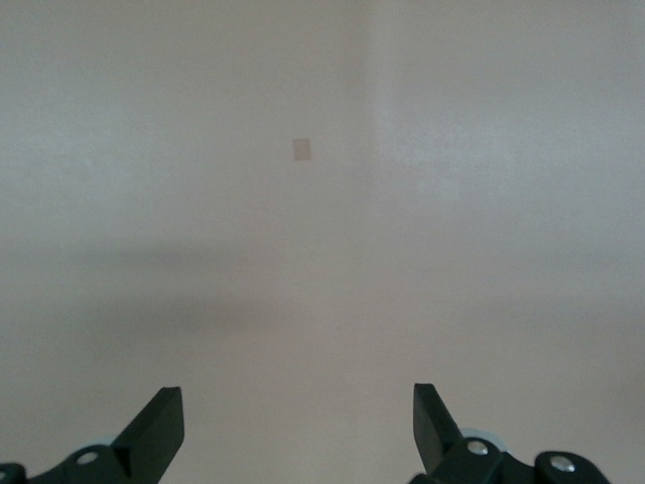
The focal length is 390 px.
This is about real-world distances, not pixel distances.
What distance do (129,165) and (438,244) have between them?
17.75 inches

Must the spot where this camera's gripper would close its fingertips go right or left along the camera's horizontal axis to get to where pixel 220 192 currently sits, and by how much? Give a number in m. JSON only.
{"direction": "left", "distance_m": 0.138}

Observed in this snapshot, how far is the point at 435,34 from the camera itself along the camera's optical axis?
52.9cm

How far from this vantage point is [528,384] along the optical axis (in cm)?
59.8

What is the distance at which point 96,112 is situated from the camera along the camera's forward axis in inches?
20.82

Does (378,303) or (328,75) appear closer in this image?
(328,75)

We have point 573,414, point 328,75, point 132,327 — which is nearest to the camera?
point 328,75

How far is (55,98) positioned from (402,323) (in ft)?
1.892

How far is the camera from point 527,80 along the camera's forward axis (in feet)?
1.772

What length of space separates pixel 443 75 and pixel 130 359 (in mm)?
607

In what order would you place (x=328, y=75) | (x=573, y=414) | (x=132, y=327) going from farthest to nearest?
(x=573, y=414) → (x=132, y=327) → (x=328, y=75)

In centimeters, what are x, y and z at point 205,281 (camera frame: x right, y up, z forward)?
(-17.4, -5.1, 56.4)

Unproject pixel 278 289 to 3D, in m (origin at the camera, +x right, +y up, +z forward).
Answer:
(-0.068, -0.063, 0.568)

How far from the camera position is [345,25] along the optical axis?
20.63 inches

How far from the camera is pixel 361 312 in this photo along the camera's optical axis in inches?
22.67

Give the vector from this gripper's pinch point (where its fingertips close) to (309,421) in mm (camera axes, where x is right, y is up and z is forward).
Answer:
(-14, -207, 432)

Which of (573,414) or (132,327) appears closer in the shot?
(132,327)

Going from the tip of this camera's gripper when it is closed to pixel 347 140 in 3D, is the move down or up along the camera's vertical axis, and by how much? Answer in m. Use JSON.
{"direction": "up", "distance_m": 0.209}

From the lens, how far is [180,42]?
20.50 inches

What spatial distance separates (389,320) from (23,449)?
1.911 feet

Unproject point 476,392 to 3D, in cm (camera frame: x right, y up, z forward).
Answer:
(23.1, -22.5, 59.7)

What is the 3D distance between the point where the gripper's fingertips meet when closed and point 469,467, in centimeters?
8.2

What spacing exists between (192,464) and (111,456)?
587 millimetres

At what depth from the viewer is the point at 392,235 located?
0.563 metres

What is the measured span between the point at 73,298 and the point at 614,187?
0.801 meters

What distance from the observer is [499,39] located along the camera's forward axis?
20.96 inches
